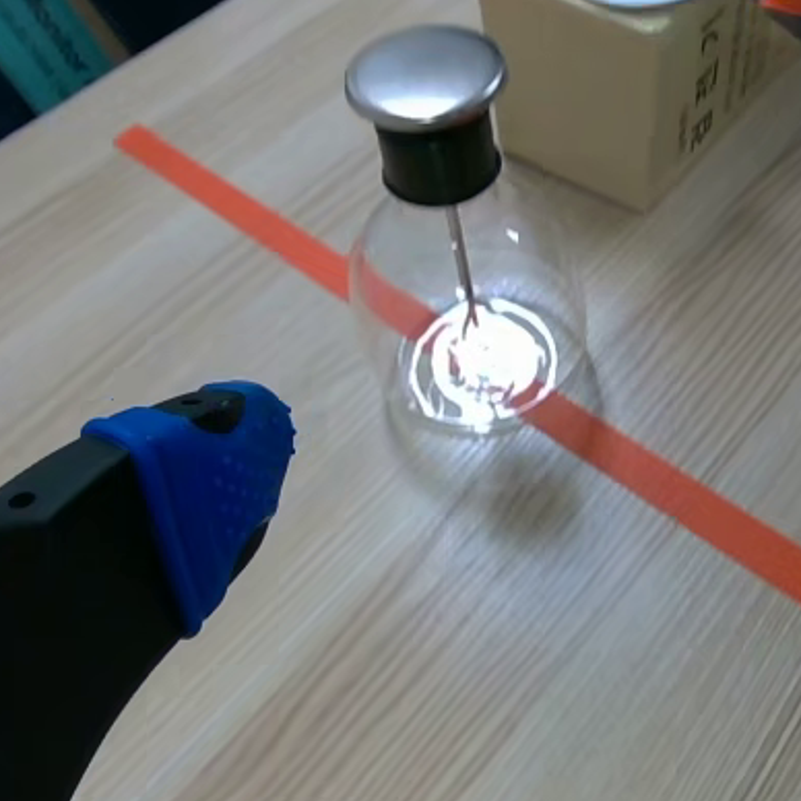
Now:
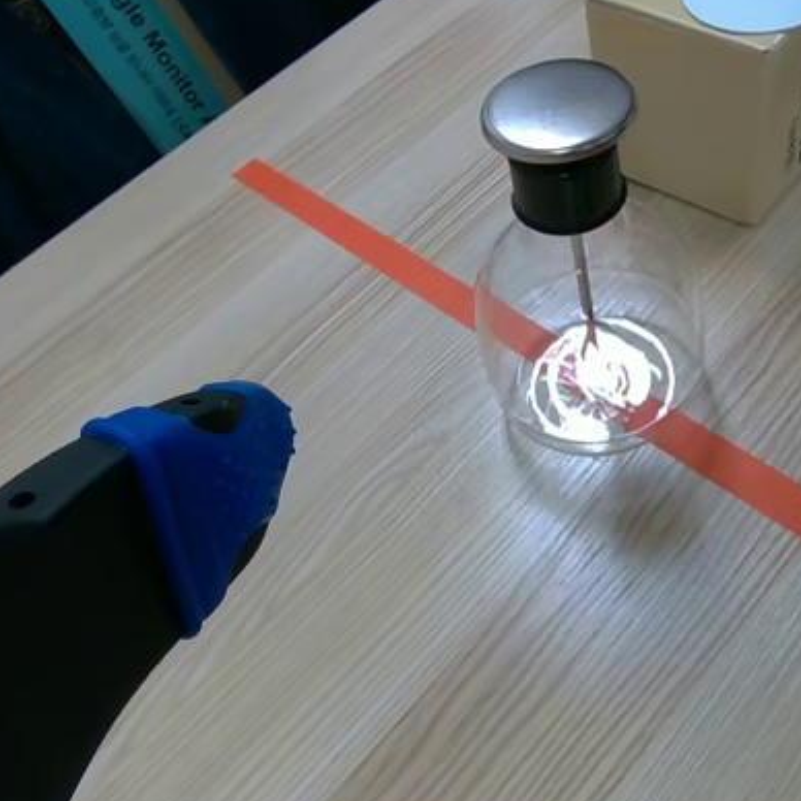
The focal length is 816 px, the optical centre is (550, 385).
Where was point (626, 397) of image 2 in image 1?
[508, 379]
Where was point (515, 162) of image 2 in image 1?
[381, 129]
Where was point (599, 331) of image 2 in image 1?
[480, 311]
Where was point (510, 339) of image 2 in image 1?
[391, 317]
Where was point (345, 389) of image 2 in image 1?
[220, 366]
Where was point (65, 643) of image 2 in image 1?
on the gripper
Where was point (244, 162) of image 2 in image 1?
[126, 127]
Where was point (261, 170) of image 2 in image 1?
[143, 136]
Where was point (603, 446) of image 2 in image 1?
[483, 429]
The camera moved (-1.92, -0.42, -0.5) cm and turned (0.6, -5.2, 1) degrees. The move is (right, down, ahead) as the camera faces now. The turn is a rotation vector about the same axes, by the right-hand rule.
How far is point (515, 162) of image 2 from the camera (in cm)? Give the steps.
Match in image 1: (381, 129)
Lens distortion: small
Corrected for the turn = (381, 129) rotated by (-0.6, 5.2, -1) degrees = (453, 144)
Parallax in x = 453 − 515 = -62 px
Pixels from centre = 453 − 550 = -97 px
Depth = (focal length × move right − pixels from centre × move ahead) / parallax = (816 × (-1.92) − (-97) × (-0.5)) / (-62) = (-1566.72 − 48.5) / (-62) = -1615.22 / (-62) = 26.1 cm
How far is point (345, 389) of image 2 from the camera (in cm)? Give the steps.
Match in image 1: (220, 366)
Lens distortion: small
Corrected for the turn = (220, 366) rotated by (-0.6, 5.2, -1) degrees = (303, 380)
Parallax in x = 303 − 345 = -42 px
Pixels from centre = 303 − 550 = -247 px
Depth = (focal length × move right − pixels from centre × move ahead) / parallax = (816 × (-1.92) − (-247) × (-0.5)) / (-42) = (-1566.72 − 123.5) / (-42) = -1690.22 / (-42) = 40.2 cm
